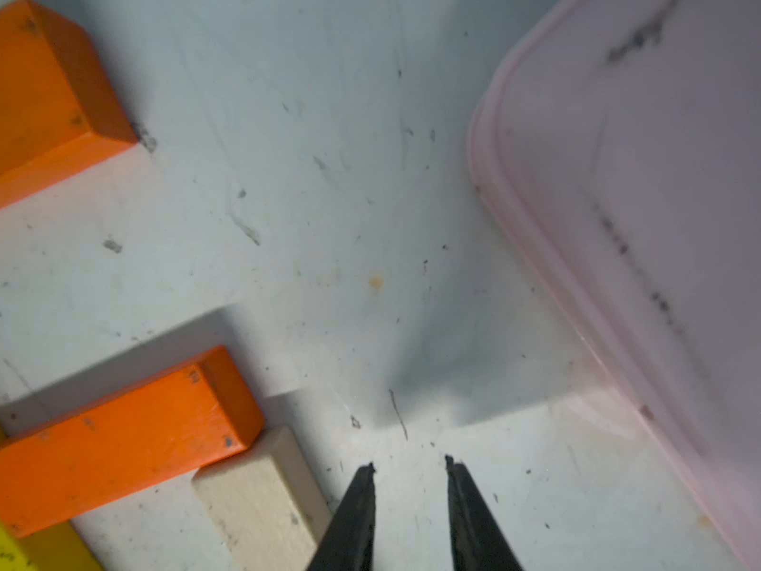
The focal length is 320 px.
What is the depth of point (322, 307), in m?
0.099
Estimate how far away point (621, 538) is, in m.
0.114
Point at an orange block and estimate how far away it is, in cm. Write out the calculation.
Location: (185, 419)
Endpoints: (94, 403), (134, 492)
Size in the image = √((134 − 94)² + (492 − 403)²) = 98 px
Actual size ≈ 2.9 cm
Depth = focal length × actual size ÷ size in the image = 320 × 2.9 ÷ 98 = 9.5 cm
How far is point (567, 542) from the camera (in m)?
0.115
